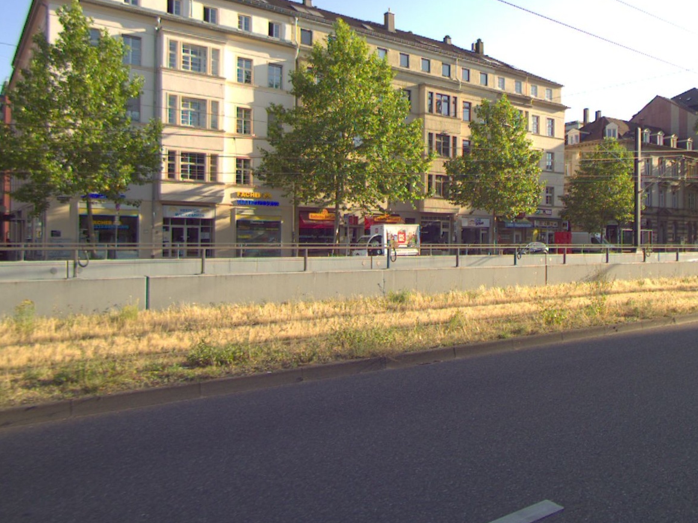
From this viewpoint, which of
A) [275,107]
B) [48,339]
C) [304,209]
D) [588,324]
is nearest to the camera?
[48,339]

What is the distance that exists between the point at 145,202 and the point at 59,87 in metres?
9.63

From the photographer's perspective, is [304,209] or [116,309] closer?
[116,309]

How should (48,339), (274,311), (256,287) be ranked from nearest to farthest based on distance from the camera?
(48,339), (274,311), (256,287)

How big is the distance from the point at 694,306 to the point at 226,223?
34261mm

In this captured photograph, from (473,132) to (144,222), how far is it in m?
25.6

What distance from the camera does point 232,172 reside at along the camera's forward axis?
135 ft

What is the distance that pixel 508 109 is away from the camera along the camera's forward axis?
4469cm

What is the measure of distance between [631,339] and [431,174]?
141ft

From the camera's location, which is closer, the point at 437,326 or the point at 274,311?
the point at 437,326

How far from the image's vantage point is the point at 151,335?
761 centimetres

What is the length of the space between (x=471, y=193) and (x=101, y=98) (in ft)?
83.9

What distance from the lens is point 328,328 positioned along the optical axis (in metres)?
8.05

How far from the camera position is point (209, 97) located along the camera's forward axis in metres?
39.5

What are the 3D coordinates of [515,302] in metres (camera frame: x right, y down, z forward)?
(3.15, 0.73, 11.02)

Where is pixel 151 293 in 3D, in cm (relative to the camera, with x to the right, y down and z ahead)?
(-318, 49, 982)

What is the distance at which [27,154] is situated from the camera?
2714 cm

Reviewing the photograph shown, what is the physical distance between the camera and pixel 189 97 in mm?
39646

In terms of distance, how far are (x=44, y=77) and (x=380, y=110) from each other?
57.1ft

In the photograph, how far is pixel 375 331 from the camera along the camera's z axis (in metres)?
6.76

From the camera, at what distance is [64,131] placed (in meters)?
33.3

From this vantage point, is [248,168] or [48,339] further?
[248,168]

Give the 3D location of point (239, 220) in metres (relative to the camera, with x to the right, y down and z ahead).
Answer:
(-8.47, -3.09, 46.68)
